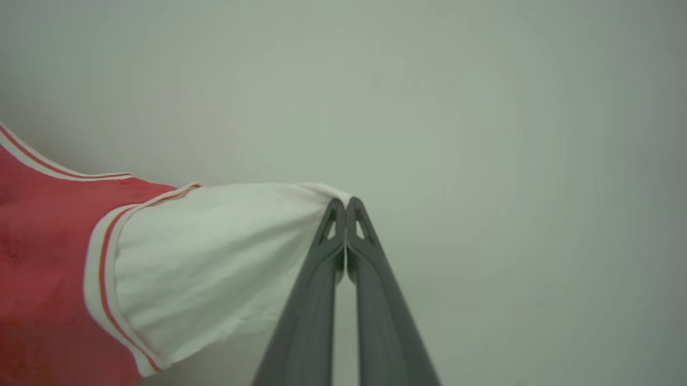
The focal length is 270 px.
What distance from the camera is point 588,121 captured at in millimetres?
269

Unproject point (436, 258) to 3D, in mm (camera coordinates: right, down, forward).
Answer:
(108, 78, 302)

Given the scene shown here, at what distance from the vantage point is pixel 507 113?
255 mm

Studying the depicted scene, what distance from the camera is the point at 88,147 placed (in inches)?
10.38

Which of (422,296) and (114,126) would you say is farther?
(422,296)

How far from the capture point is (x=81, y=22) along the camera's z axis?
0.755 feet

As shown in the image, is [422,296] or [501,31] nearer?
[501,31]

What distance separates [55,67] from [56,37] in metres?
0.028

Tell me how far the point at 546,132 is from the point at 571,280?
0.193m

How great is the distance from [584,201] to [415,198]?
192 mm

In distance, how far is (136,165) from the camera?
0.271 meters

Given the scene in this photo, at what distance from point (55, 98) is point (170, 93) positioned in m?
0.125

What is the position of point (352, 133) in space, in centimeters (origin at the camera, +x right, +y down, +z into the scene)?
(1.0, -5.7, 26.1)

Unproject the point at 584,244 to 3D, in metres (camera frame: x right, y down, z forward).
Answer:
(0.286, 0.064, 0.298)

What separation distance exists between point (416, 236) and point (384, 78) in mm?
170

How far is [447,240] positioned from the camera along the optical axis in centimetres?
29.6

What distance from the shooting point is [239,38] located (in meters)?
0.236

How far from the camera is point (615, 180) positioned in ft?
0.950

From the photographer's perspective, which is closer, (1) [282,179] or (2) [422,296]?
(1) [282,179]

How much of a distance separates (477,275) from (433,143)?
0.170 meters

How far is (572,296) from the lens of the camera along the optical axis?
320 millimetres
